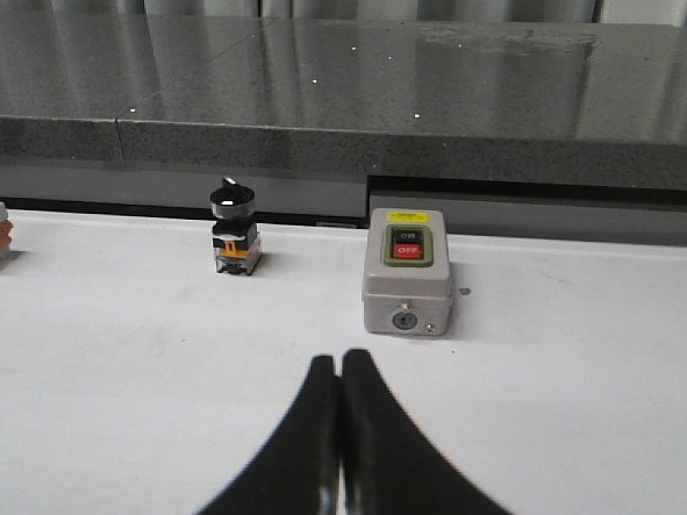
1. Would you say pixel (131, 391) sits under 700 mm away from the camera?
Yes.
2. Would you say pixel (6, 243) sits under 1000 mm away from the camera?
Yes.
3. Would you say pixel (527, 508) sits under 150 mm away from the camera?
No.
